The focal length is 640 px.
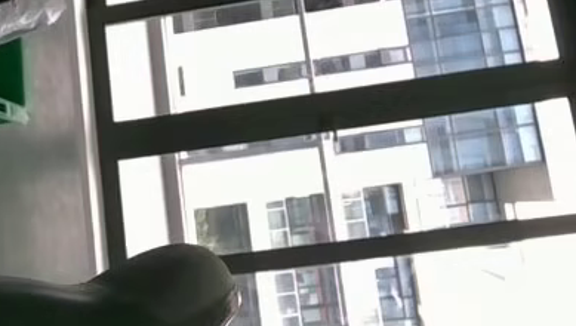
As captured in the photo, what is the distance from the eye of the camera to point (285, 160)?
88.42 inches

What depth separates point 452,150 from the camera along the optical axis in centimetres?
217.5

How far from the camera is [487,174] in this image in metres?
2.152

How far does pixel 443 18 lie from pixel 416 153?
47.7 cm

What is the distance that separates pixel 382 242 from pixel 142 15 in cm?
117.8

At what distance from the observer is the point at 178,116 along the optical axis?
2277 mm

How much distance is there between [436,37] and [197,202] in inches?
39.70

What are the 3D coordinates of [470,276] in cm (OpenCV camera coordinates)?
(57.6, 35.8, 213.0)

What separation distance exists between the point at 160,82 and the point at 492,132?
1.166 m

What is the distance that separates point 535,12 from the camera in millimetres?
2161

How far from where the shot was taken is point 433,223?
7.104 feet

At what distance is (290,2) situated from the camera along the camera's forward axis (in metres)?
2.299

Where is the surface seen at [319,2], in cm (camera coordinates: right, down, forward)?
(10.9, -58.2, 228.7)

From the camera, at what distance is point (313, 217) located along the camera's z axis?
7.272 feet

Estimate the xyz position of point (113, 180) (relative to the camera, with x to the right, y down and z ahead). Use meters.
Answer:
(-0.636, 0.061, 2.286)

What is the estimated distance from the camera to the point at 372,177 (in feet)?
7.235

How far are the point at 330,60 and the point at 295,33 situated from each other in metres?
0.164

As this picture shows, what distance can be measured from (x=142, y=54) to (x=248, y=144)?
0.526 m
